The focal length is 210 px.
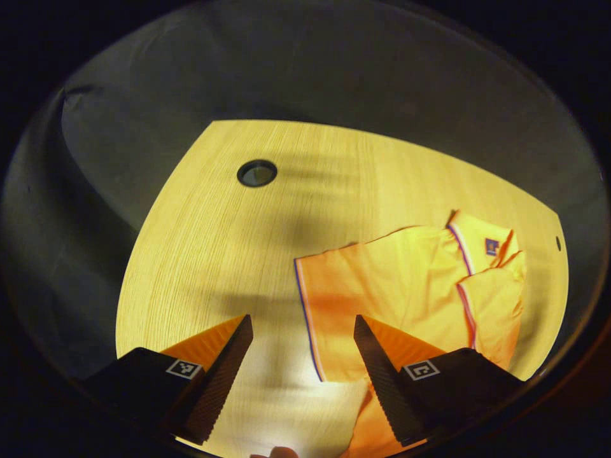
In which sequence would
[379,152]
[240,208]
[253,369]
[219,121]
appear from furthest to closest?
[219,121] > [379,152] > [240,208] > [253,369]

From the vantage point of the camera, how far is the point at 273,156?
1.001ft

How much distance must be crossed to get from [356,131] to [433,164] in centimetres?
16.2

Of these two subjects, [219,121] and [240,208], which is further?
[219,121]

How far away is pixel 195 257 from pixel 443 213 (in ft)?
1.164

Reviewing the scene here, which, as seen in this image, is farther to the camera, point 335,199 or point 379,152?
point 379,152

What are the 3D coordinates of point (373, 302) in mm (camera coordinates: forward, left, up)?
(202, -76, -91)

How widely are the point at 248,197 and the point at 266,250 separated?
0.299 ft

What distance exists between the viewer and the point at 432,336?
0.176 meters

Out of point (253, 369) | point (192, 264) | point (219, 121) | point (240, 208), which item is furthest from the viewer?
point (219, 121)

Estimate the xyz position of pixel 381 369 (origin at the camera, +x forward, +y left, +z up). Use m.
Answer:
(0.075, -0.039, -0.081)

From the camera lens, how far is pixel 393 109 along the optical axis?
10.56 inches

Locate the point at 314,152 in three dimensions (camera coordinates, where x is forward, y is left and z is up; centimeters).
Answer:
(31.0, -1.4, 14.0)

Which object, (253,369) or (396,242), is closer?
(253,369)

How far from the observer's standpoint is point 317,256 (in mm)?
227

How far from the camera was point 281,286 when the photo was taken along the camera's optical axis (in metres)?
0.211

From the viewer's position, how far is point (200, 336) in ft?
0.325

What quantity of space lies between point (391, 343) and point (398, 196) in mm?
234

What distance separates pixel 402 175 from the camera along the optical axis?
11.43 inches

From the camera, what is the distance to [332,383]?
0.156 meters

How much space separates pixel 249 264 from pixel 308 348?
4.95 inches

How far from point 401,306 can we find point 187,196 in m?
0.337

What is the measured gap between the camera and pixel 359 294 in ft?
0.678
